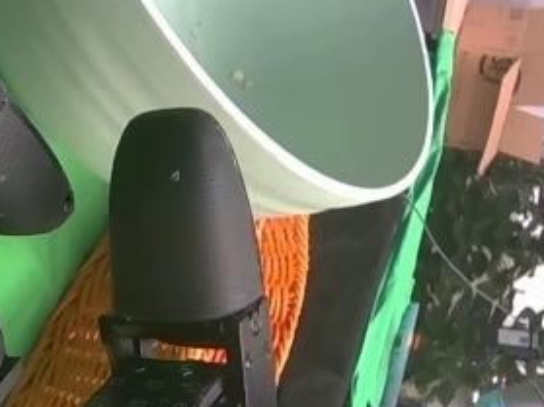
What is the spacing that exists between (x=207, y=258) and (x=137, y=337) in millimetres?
17

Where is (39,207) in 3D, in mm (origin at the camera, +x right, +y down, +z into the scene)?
(-32, 0, 102)

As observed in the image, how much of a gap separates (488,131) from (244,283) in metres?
2.59

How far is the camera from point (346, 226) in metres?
1.18

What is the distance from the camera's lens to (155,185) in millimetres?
105

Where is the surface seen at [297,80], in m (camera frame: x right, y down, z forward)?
(0.012, -0.062, 0.410)

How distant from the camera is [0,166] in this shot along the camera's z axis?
0.299ft

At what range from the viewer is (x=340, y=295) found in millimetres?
1102

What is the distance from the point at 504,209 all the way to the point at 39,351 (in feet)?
15.36

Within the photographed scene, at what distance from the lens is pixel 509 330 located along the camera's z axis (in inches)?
51.76

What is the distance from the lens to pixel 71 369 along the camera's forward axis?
1.155 feet

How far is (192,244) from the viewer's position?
0.10 meters

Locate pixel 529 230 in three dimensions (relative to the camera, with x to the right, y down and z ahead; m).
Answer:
(1.503, 0.178, 4.759)

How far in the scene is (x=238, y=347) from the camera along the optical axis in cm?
10.2

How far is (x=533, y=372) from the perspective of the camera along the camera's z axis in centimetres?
135.6

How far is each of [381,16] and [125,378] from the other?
340mm

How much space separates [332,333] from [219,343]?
97.8 cm
